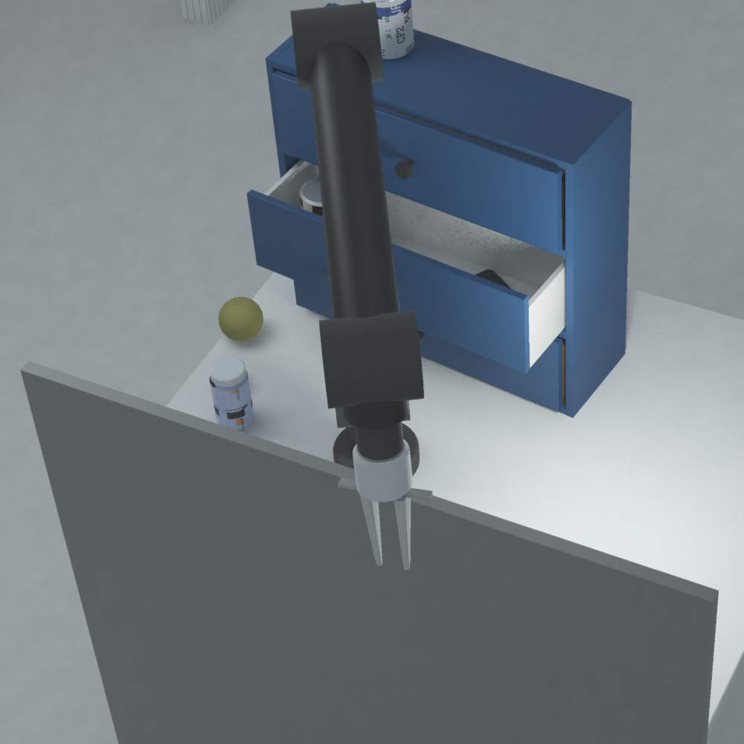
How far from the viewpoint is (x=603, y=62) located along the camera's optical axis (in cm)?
483.0

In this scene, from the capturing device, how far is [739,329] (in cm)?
324.7

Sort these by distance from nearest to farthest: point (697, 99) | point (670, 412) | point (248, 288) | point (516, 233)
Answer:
point (516, 233) → point (670, 412) → point (248, 288) → point (697, 99)

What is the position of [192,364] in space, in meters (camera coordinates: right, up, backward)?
(-0.372, 0.016, -4.169)

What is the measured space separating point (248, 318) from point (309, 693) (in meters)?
0.629

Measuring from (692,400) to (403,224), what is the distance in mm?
529

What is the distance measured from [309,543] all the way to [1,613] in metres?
1.153

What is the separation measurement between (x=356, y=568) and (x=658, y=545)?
0.477 m

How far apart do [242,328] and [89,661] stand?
0.754 meters

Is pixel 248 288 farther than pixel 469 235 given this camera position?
Yes

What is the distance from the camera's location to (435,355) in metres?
3.212

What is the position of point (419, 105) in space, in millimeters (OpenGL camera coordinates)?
(69, 385, -2909)

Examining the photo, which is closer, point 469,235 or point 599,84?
point 469,235

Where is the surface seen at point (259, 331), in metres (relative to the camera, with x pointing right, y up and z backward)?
(-0.184, 0.066, -3.294)

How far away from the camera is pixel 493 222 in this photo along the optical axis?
2.936m

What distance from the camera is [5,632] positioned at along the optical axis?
3688mm

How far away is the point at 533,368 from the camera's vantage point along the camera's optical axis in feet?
10.145

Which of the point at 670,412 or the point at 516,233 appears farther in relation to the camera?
the point at 670,412

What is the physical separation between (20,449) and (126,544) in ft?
3.593

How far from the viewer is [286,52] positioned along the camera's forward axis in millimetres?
3028

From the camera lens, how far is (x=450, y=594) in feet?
8.792

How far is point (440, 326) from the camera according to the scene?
3.003 meters

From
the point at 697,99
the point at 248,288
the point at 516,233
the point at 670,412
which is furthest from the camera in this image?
the point at 697,99
